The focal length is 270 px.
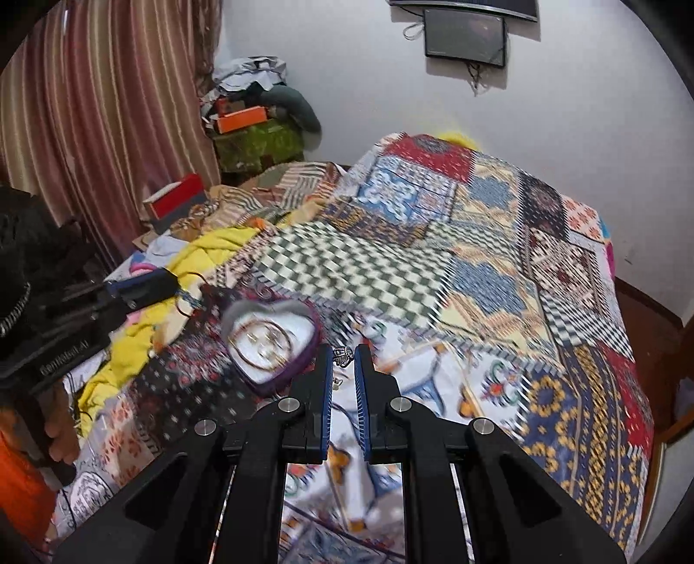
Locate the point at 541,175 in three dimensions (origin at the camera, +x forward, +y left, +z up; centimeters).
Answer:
(100.3, -105.6, 58.0)

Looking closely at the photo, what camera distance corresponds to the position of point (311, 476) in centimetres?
18.5

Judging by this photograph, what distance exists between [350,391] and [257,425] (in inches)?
7.24

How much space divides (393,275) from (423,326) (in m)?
0.079

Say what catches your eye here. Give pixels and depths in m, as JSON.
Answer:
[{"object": "heart tin", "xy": [271, 343], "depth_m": 0.256}, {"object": "silver charm", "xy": [343, 356], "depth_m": 0.264}]

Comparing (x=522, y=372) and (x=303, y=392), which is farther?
(x=522, y=372)

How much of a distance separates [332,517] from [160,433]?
0.186 metres

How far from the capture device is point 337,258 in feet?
1.158

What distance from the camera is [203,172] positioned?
5.008 ft

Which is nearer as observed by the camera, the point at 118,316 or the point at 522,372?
the point at 118,316

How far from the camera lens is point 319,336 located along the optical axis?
26.8 cm

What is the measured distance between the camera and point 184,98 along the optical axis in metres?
1.195

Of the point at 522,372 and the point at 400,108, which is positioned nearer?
the point at 522,372

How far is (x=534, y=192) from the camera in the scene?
20.64 inches

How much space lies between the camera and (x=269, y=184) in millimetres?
1049

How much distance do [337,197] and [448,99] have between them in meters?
1.038

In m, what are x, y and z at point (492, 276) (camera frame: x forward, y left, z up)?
(0.348, -0.228, 0.015)

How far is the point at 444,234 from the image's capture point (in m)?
0.471
